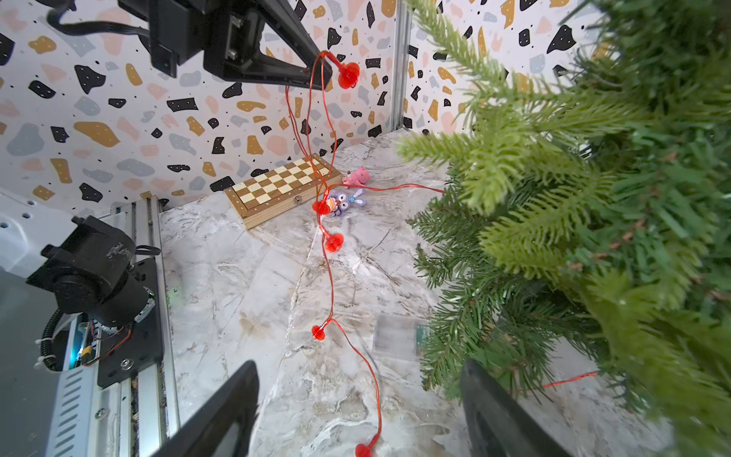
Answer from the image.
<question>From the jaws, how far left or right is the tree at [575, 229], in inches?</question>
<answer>3.6 in right or so.</answer>
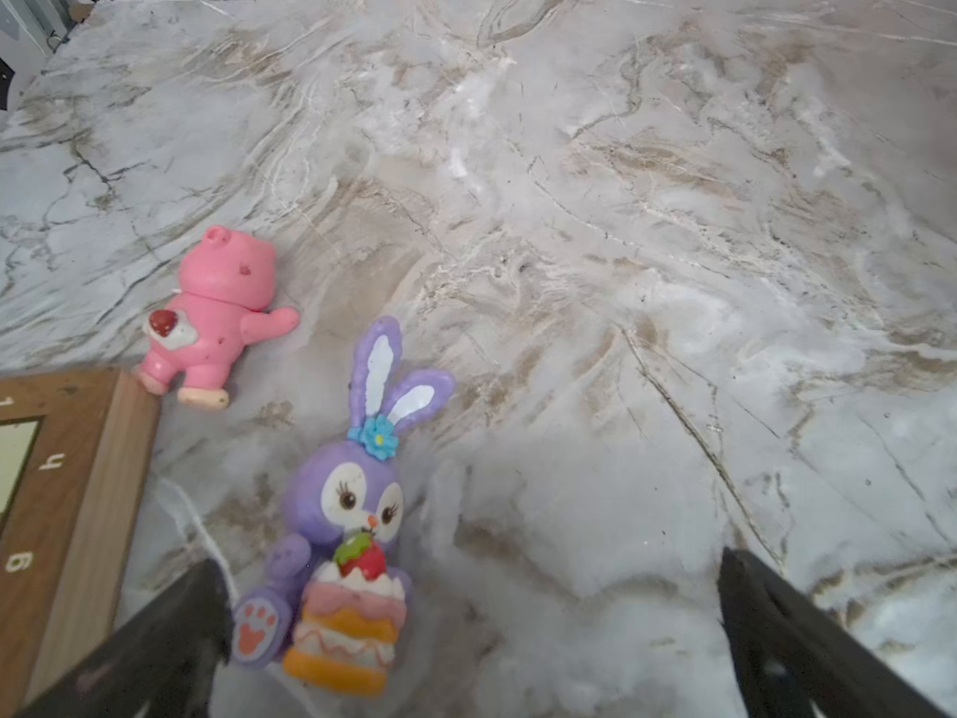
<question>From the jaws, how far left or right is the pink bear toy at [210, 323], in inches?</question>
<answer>3.9 in left or so.</answer>
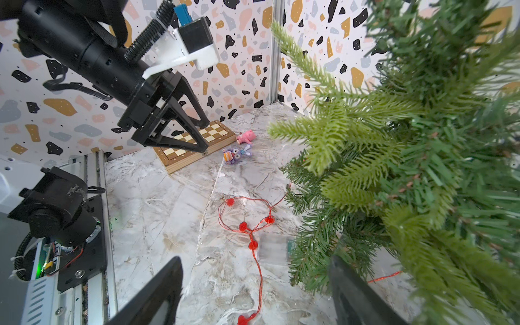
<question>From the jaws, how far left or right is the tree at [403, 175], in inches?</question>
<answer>3.9 in right or so.</answer>
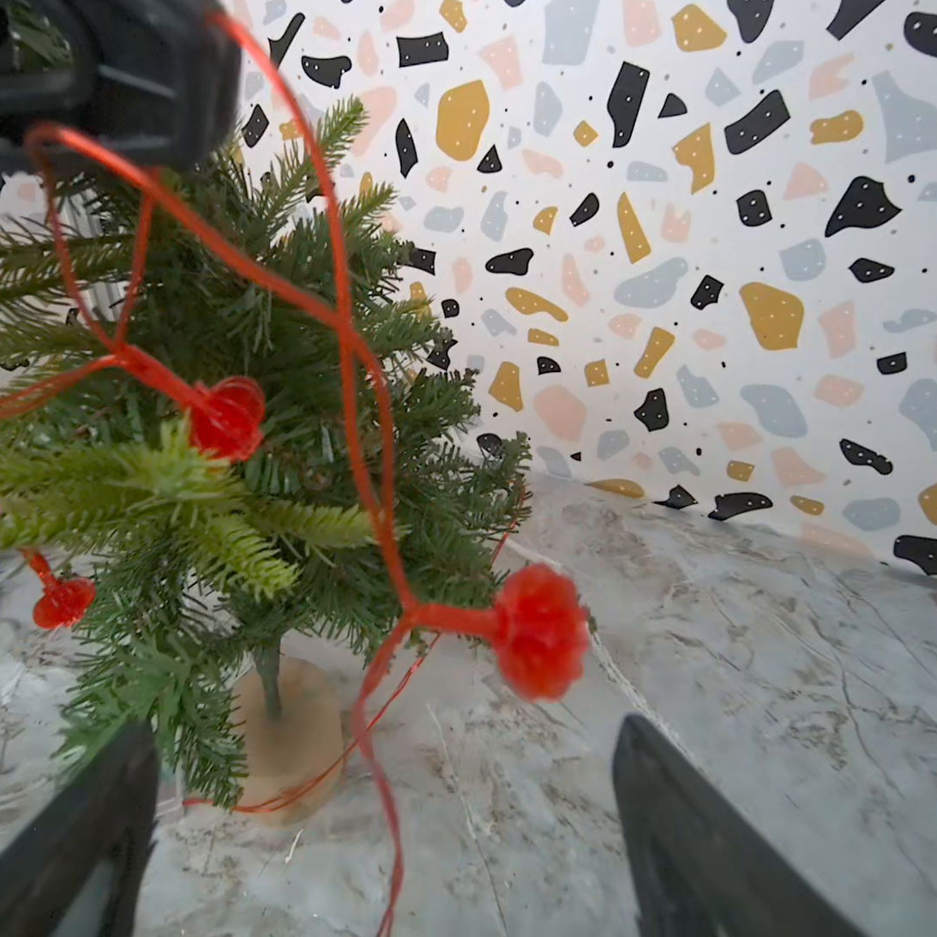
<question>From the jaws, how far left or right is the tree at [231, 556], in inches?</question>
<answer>1.8 in left or so.</answer>
